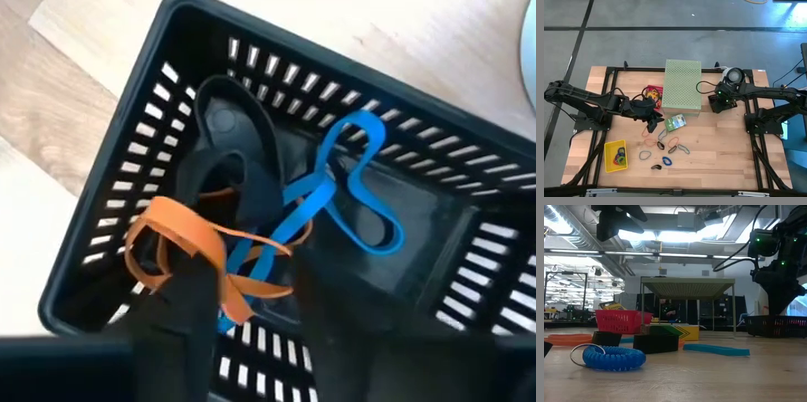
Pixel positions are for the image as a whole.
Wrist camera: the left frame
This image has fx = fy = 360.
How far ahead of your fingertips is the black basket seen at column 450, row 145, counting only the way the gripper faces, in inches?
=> 0.8 inches
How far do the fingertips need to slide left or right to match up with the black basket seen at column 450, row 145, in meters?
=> 0.063 meters right
